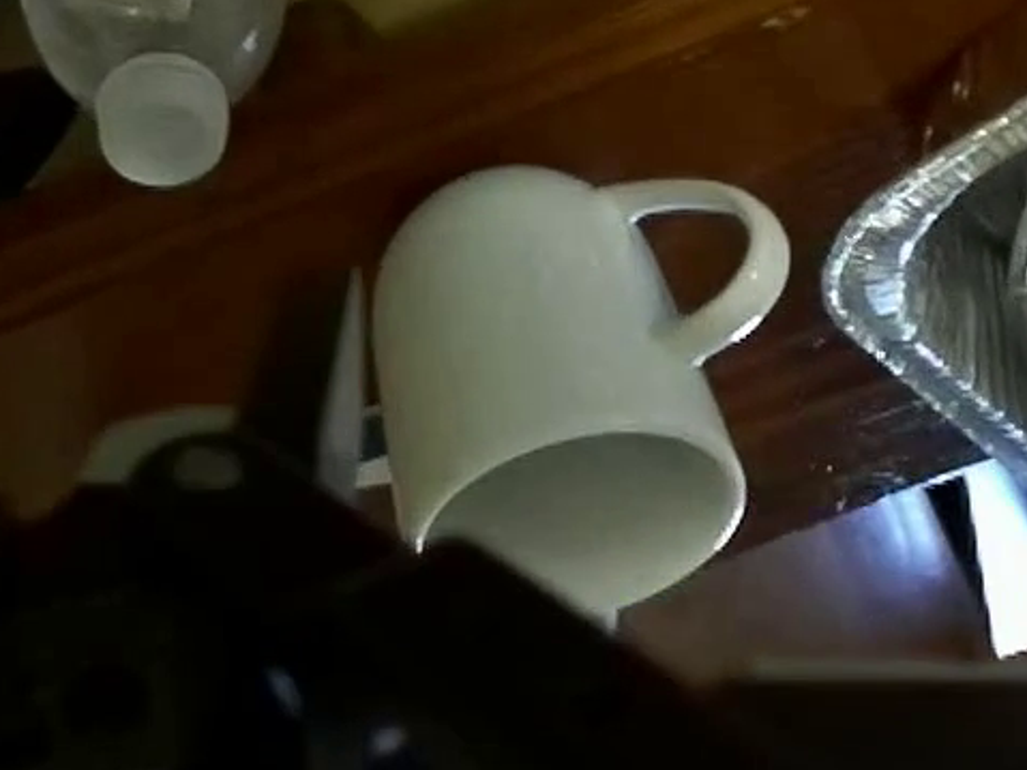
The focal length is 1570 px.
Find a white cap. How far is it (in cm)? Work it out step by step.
Location: (166, 95)
Endpoints: (160, 54), (160, 187)
Span in pixels = 187 - 54 = 133 px
True span ~ 2.9 cm
Depth = focal length * true span / span in pixels = 1570 * 2.9 / 133 = 34.2 cm
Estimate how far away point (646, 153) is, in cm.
43.2
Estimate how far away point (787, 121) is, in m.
0.43
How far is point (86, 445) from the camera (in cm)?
47.2
